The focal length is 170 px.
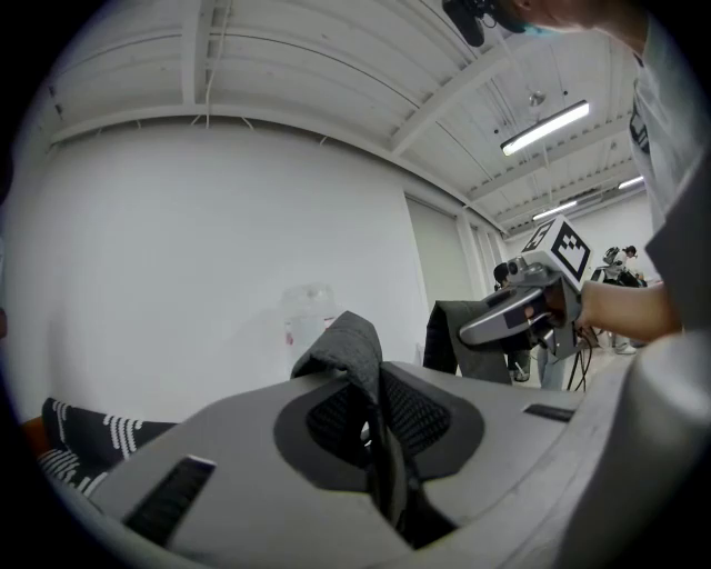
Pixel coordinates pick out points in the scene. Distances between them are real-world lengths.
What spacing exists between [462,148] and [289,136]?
1962mm

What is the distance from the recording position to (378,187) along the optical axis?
154.1cm

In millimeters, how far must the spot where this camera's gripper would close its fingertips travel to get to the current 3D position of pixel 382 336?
1145

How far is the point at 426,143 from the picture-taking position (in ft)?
5.086

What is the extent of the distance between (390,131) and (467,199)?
177.8cm

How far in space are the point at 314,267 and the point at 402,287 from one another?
75.1 cm

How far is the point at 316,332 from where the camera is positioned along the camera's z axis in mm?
691

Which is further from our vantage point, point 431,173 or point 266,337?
point 431,173

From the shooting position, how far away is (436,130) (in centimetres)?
136.5

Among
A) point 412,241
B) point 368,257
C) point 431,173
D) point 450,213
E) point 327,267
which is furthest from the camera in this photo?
point 450,213

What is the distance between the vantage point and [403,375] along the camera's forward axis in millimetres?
86

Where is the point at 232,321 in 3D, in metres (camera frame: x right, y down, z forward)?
(-0.691, 0.221, 0.737)

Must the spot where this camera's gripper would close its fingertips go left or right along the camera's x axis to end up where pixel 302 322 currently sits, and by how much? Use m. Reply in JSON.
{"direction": "left", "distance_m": 0.273}

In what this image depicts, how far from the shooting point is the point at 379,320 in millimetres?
1205

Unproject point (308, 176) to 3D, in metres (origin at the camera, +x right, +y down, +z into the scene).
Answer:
(-0.436, -0.812, 1.154)

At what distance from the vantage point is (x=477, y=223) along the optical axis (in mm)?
3121

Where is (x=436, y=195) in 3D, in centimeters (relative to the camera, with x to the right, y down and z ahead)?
(102.4, -121.1, 213.8)

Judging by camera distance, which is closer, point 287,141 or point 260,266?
point 260,266

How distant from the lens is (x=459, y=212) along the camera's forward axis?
2633 mm

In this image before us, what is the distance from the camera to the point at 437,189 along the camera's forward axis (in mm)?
2201

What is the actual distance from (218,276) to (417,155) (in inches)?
90.30

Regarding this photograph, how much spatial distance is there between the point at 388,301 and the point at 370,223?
0.662 metres

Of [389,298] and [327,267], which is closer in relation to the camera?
[327,267]

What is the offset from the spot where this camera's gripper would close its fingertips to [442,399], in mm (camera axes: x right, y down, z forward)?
(24, -4, -53)

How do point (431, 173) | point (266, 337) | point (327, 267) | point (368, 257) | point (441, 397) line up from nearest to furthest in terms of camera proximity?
1. point (441, 397)
2. point (266, 337)
3. point (327, 267)
4. point (368, 257)
5. point (431, 173)

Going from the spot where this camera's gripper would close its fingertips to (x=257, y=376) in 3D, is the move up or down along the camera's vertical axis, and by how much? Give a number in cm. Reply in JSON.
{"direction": "down", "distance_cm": 46.2}

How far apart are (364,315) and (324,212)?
2.611ft
